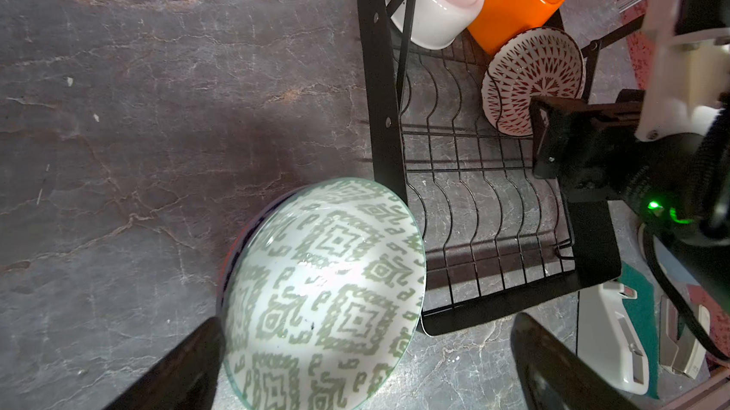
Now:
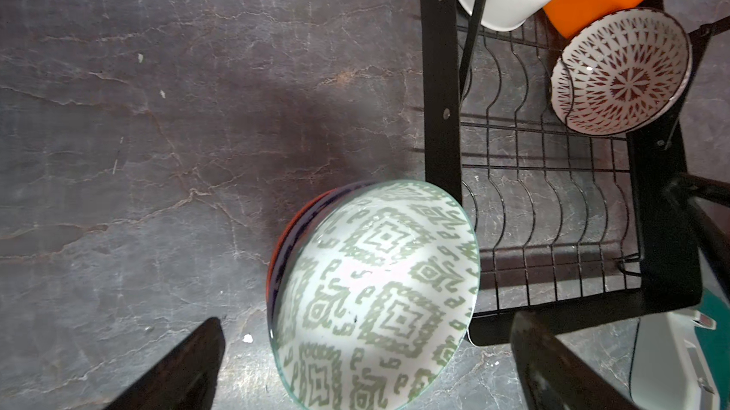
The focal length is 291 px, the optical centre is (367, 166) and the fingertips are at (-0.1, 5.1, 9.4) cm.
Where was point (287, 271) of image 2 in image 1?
[233, 278]
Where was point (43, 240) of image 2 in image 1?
out of view
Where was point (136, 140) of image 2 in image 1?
[65, 166]
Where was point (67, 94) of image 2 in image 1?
out of view
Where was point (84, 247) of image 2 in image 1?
[0, 289]
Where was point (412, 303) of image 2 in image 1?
[367, 302]
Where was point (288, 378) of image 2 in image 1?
[240, 385]
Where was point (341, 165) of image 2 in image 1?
[293, 179]
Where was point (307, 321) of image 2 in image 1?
[261, 332]
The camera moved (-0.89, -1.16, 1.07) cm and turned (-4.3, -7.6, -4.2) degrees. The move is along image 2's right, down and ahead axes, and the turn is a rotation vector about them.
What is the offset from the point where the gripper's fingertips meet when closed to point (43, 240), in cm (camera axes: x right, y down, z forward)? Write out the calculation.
Match in image 1: out of view, so can't triangulate
Estimated depth ≈ 18.5 cm
Right of the camera ≈ -20.8 cm
Down from the camera ≈ 4.4 cm
Offset = (right, down, depth) − fingertips = (-20.8, 4.4, 18.5) − (-0.1, 5.1, 9.4) = (-20.7, -0.7, 9.1) cm
Is that point where the fingertips would close? no
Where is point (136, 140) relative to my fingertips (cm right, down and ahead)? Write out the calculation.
Match in image 1: (65, 166)
Lens distortion: small, but non-square pixels can throw off triangulation
Estimated depth ≈ 20.8 cm
Right of the camera = (x − centre x) × depth / focal length = (136 − 367) × 20.8 / 291 = -16.5 cm
Down from the camera = (y − centre y) × depth / focal length = (140 − 166) × 20.8 / 291 = -1.9 cm
Offset = (right, down, depth) − fingertips = (-16.5, -1.9, 20.8) − (-0.1, 5.1, 9.4) = (-16.4, -7.0, 11.4) cm
Is that point where the fingertips would close? no
